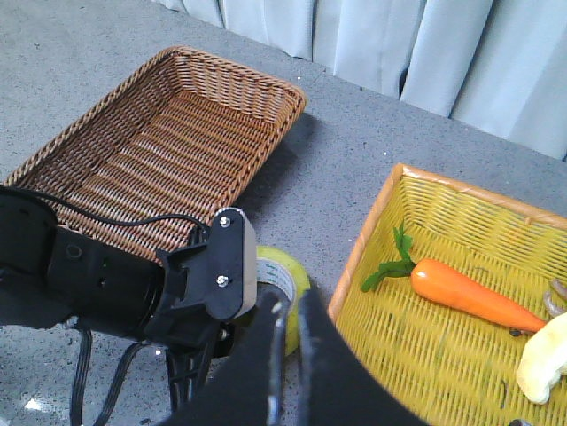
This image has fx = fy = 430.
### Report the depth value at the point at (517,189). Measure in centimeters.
57.0 centimeters

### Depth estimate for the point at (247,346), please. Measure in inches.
3.3 inches

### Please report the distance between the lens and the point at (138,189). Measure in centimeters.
55.2 centimeters

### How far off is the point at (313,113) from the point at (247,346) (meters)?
0.598 meters

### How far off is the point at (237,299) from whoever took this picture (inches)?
10.1 inches

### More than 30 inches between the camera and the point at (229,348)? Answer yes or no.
no

